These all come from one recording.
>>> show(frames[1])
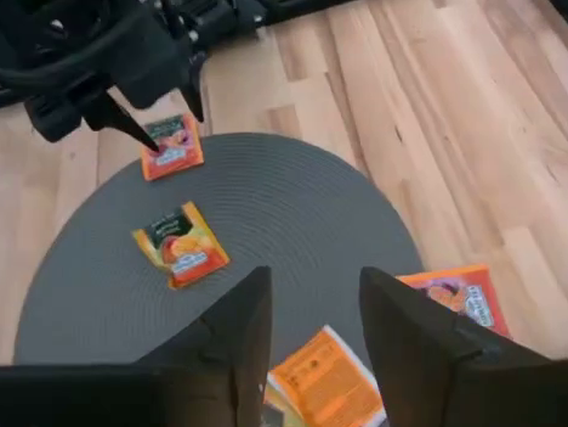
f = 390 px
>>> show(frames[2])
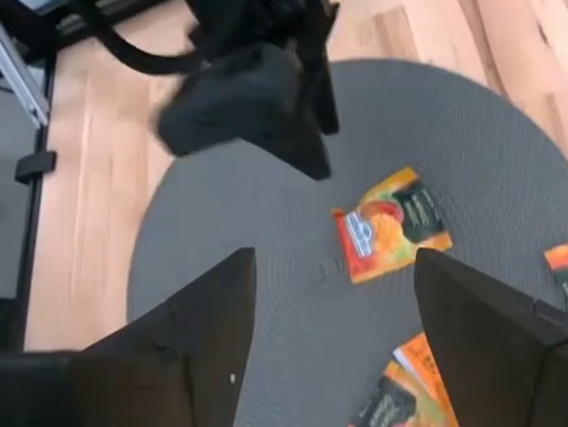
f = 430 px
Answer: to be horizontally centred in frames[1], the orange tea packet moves right.
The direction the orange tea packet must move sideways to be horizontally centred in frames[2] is left.
